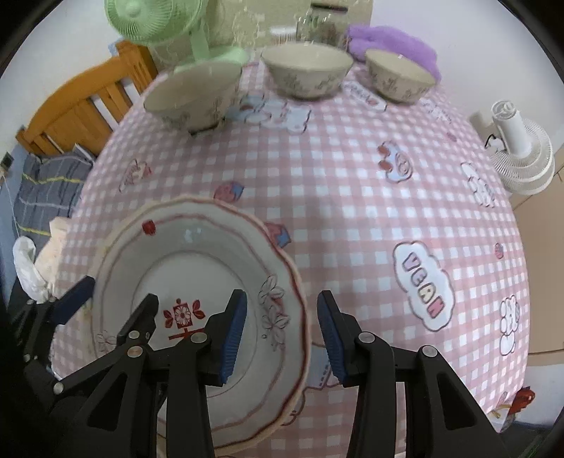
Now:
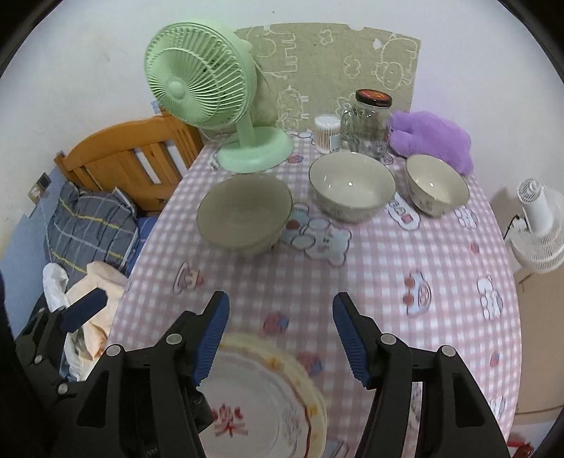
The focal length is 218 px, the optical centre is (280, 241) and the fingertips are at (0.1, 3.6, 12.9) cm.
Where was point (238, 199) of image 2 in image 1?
[188, 86]
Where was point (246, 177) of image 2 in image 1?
[197, 68]
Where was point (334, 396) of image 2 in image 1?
[313, 278]
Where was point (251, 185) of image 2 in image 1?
[201, 72]
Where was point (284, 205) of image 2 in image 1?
[233, 72]
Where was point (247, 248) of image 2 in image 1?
[193, 108]
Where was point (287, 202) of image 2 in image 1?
[237, 72]
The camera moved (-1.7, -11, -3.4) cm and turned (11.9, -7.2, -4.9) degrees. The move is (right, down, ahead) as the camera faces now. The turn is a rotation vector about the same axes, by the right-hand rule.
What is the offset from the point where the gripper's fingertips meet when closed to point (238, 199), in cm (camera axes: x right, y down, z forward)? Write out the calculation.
In image 1: (188, 86)
Lens distortion: too large to triangulate
Estimated depth ≈ 31.4 cm
Right of the camera ≈ -6.2 cm
Down from the camera ≈ -6.3 cm
From the fingertips = (right, down, depth) - fingertips = (-6.2, -6.3, 31.4) - (0.1, 3.6, 12.9) = (-6.3, -9.9, 18.5) cm
If I closed now, would that point be between the fingertips? no
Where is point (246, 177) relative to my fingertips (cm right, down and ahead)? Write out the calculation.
In image 1: (197, 68)
Lens distortion: too large to triangulate
Estimated depth ≈ 30.7 cm
Right of the camera ≈ -5.0 cm
Down from the camera ≈ -9.4 cm
From the fingertips = (right, down, depth) - fingertips = (-5.0, -9.4, 30.7) - (0.1, 3.6, 12.9) = (-5.1, -13.0, 17.8) cm
If I closed now, would that point be between the fingertips? no
